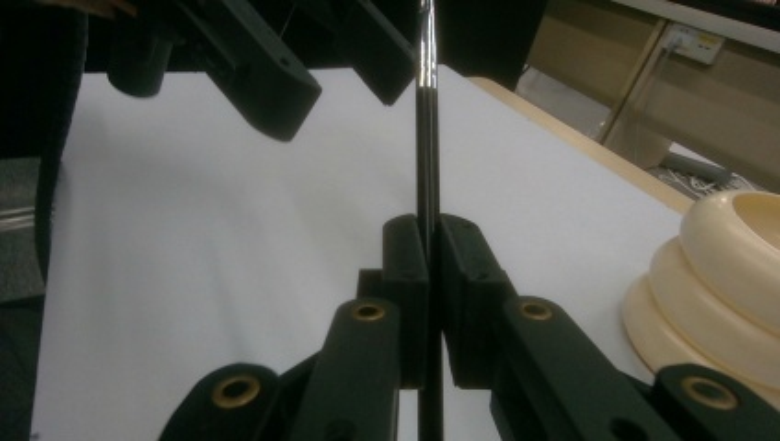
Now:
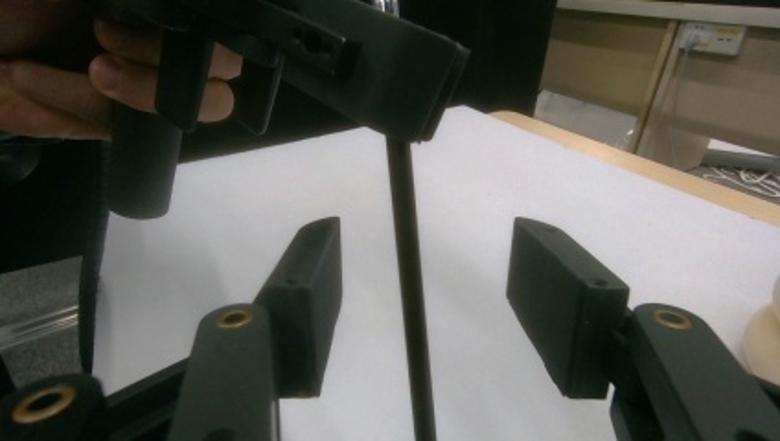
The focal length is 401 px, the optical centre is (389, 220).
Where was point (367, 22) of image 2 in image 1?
moved
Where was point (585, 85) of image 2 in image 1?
[570, 69]
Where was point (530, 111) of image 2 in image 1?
[512, 84]
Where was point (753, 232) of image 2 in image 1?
[668, 220]
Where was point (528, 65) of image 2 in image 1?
[518, 38]
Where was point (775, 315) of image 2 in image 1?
[649, 284]
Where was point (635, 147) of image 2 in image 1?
[603, 139]
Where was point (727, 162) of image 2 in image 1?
[682, 167]
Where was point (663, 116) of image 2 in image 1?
[634, 112]
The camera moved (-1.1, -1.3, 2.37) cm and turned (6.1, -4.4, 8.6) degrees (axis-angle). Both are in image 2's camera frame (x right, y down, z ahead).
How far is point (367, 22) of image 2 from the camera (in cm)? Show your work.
Same point in image 1: it moved, so can't triangulate
Depth: about 8.6 cm
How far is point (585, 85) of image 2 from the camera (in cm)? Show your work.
Same point in image 1: (570, 69)
Lens distortion: small
With the camera's turn undone = (570, 69) rotated by (-6.1, 4.4, -8.6) degrees = (579, 84)
Disparity in x = 579 - 585 = -6 px, too small to triangulate
Depth: about 132.4 cm
